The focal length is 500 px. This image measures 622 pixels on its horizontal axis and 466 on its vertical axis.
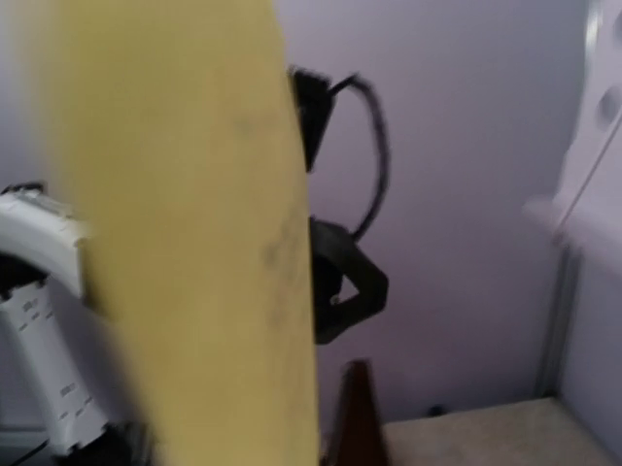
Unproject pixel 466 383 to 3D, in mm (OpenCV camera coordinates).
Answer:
(298, 279, 872)

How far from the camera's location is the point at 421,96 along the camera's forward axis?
0.706 meters

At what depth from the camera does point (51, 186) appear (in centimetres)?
67.7

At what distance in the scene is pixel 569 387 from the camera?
2.767ft

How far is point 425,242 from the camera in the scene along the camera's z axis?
30.54 inches

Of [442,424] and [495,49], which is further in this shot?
[442,424]

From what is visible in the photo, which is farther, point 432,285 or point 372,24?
point 432,285

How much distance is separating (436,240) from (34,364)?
1.956 feet

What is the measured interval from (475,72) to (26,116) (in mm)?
664

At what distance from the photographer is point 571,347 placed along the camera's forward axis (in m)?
0.841

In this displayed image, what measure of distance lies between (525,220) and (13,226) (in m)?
0.746

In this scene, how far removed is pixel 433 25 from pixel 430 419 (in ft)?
2.076

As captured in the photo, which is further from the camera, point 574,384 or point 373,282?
point 574,384

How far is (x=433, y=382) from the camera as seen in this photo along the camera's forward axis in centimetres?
85.8

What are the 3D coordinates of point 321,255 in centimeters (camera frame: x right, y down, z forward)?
(0.8, 1.2, 25.8)

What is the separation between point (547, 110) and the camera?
0.744 m

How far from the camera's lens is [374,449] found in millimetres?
606

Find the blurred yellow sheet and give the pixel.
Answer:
(186,234)
